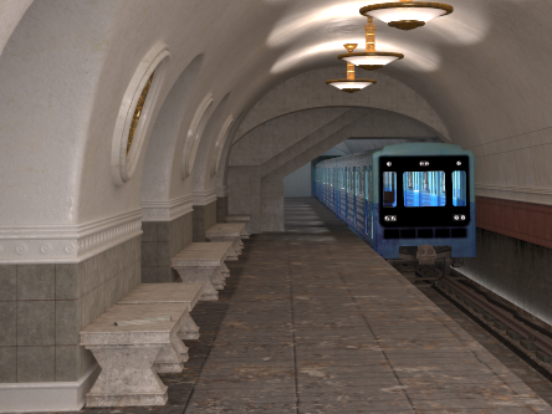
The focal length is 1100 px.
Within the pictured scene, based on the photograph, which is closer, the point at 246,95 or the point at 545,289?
the point at 545,289

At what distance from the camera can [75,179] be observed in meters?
7.50

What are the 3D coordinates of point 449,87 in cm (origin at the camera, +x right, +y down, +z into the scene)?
(350, -240, 2199)

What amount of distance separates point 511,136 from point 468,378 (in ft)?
37.8

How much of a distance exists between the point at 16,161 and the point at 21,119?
0.92 ft

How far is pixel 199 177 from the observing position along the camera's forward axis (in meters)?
19.5

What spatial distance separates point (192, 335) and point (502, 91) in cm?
933

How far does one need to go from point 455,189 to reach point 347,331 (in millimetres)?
12587

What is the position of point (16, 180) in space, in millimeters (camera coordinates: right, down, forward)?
(-1729, -181, 7504)

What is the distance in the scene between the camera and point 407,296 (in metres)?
13.7

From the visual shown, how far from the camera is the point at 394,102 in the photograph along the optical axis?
26.0 meters

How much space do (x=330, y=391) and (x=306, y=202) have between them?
46156mm

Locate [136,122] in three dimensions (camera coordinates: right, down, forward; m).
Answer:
(-1.19, -0.72, 9.45)

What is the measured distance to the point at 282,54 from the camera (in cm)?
1950

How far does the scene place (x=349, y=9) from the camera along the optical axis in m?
16.4

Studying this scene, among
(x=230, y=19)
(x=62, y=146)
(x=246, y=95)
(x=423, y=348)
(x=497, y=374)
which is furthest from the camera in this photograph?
(x=246, y=95)

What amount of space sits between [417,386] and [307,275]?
8549 mm

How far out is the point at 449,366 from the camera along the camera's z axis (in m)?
8.86

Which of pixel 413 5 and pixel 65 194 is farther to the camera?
pixel 413 5

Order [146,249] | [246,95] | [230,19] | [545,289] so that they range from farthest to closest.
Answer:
[246,95] → [545,289] → [146,249] → [230,19]

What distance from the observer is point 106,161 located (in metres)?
8.47

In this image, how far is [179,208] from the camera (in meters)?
14.8

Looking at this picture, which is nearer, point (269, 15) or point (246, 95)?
point (269, 15)
